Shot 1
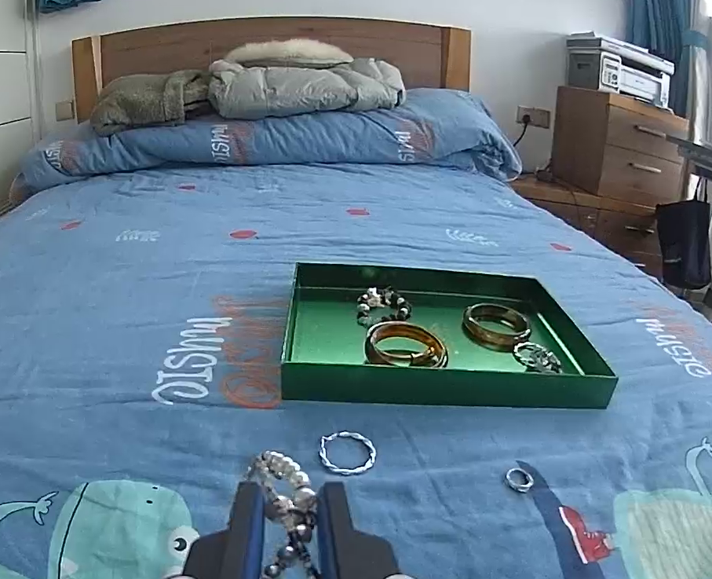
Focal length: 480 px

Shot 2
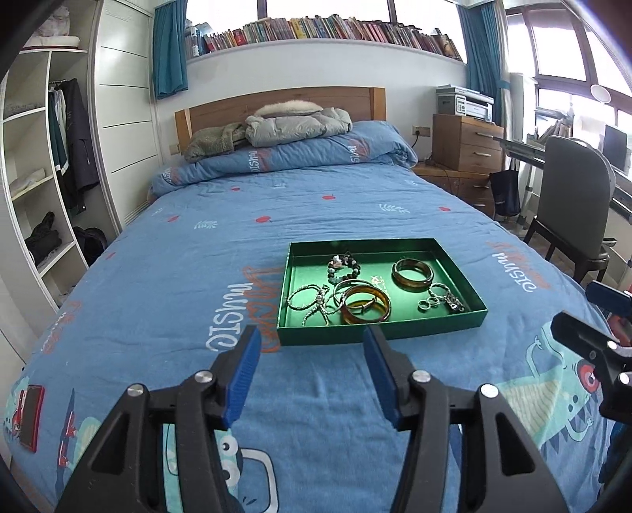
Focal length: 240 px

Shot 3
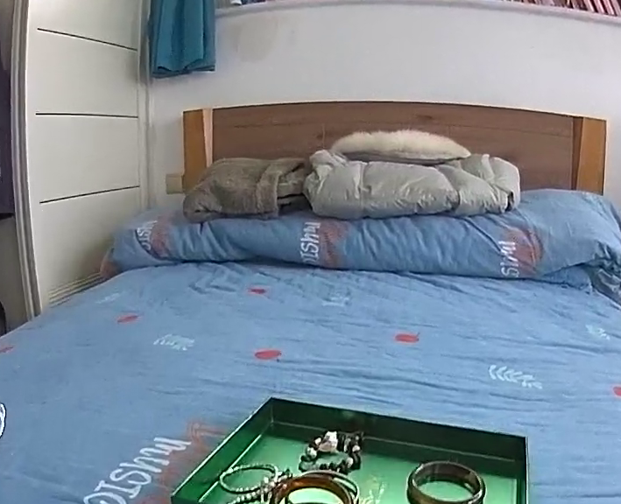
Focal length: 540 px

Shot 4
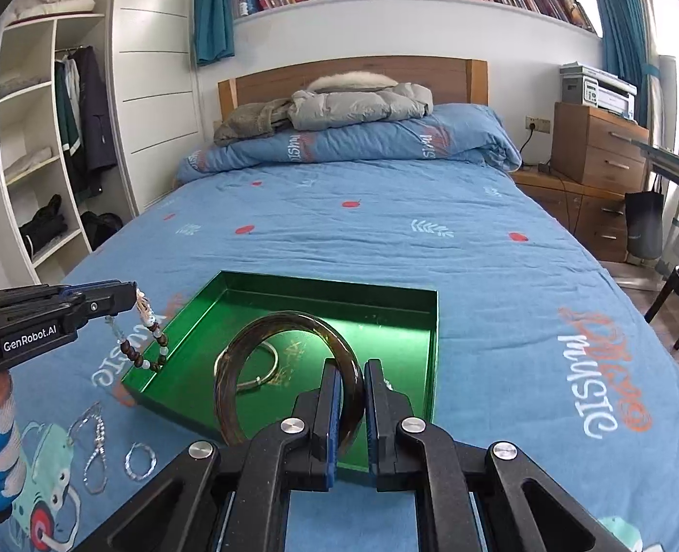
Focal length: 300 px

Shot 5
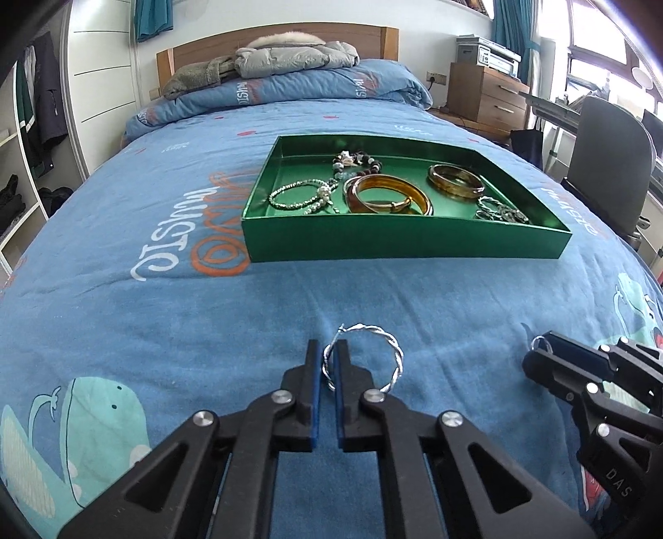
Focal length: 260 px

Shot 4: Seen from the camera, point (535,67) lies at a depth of one thousand one hundred twenty millimetres.
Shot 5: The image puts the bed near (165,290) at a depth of one hundred fifty-five millimetres.
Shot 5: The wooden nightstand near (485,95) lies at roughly one thousand seventy-eight millimetres from the camera.
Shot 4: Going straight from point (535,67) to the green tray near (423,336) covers one thousand eight hundred thirty-one millimetres.
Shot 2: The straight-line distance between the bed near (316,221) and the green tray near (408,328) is four hundred thirteen millimetres.
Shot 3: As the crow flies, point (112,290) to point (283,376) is seven hundred seventy-five millimetres.
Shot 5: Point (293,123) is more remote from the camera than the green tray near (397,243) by three hundred fifty-one millimetres.
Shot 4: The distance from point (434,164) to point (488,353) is nine hundred fifty-seven millimetres.
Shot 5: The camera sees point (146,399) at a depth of one hundred five millimetres.
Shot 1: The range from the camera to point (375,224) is eight hundred fifty-six millimetres.
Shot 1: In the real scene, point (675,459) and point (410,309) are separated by three hundred fifteen millimetres, point to point.
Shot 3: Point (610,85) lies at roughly one thousand seven hundred twenty-one millimetres from the camera.
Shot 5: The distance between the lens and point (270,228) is one hundred fifty-three millimetres.
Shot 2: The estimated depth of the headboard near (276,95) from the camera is one thousand three hundred eighty-seven millimetres.
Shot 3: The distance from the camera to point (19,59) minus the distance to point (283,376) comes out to seven hundred twenty-seven millimetres.
